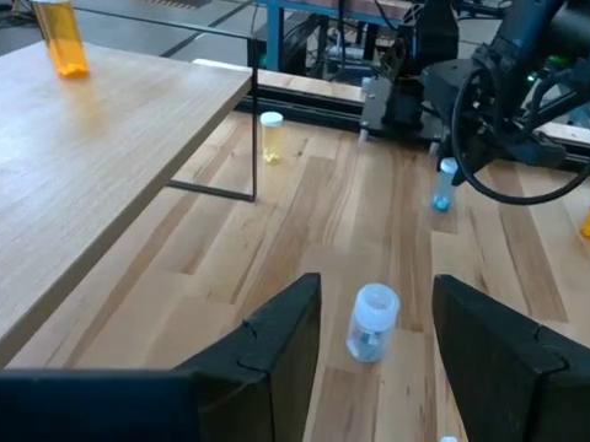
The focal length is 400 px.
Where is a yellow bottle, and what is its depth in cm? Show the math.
Pixel: (73, 59)
Edges: (46, 42), (77, 32)
Span in pixels = sqrt((77 - 46)^2 + (42 - 32)^2) = 33 px
True span ≈ 2.3 cm
Depth = focal length * true span / span in pixels = 400 * 2.3 / 33 = 27.9 cm
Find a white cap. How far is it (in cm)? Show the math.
Pixel: (376, 307)
Edges: (376, 284), (376, 330)
Span in pixels = 330 - 284 = 46 px
True span ≈ 3.4 cm
Depth = focal length * true span / span in pixels = 400 * 3.4 / 46 = 29.6 cm
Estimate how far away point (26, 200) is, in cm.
20.4
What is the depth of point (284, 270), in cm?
38.1
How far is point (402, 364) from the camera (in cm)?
32.0
